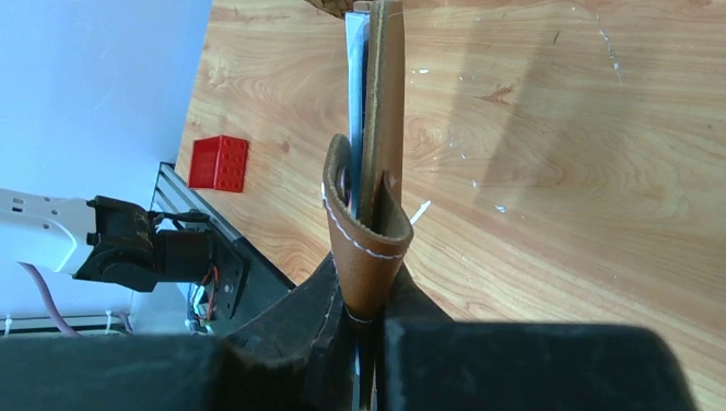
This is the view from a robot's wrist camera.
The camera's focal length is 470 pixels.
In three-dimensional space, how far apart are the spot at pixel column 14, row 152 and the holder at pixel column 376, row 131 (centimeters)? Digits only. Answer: 79.9
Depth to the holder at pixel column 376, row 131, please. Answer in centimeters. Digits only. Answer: 9.6
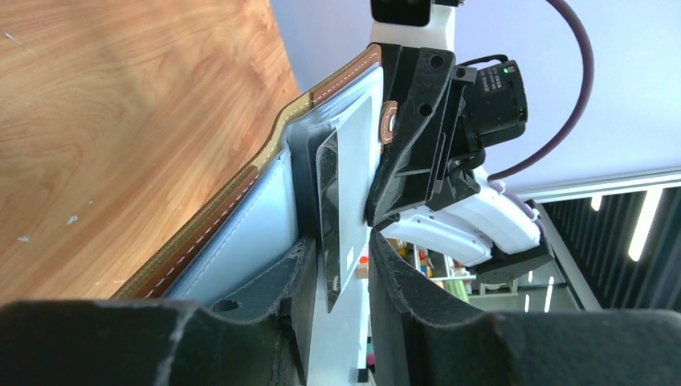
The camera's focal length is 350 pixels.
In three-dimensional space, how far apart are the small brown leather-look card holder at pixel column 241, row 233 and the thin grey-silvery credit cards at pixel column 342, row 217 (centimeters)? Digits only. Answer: 5.8
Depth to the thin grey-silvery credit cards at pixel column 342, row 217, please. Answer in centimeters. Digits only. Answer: 14.5
